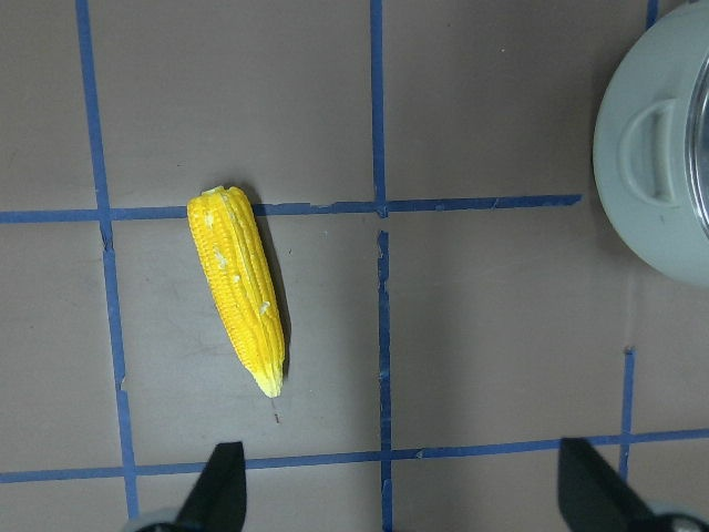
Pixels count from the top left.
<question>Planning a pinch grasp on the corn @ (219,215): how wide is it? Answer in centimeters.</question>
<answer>4.8cm.</answer>
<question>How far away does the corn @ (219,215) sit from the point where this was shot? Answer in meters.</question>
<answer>0.401m.</answer>
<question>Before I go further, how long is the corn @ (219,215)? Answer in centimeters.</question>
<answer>18.9cm.</answer>
